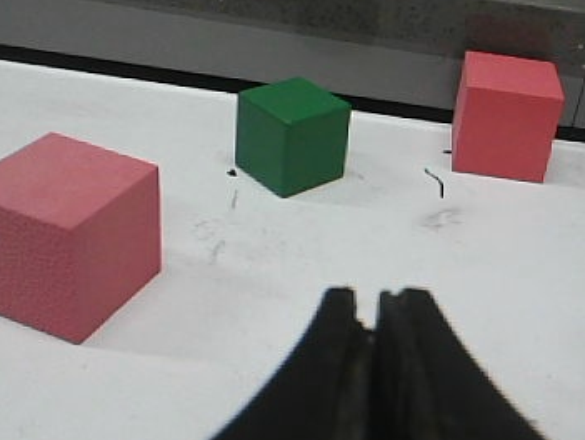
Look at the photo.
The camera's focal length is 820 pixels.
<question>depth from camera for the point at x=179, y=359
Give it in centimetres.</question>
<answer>35.4 cm.</answer>
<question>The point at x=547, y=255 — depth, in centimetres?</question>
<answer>43.7 cm.</answer>
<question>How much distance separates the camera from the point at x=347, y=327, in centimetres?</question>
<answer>10.9 cm.</answer>
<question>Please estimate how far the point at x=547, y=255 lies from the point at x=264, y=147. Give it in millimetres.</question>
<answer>168 mm.</answer>
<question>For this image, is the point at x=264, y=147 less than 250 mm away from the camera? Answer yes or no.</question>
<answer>No.</answer>
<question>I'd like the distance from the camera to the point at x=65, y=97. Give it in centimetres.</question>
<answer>55.4 cm.</answer>
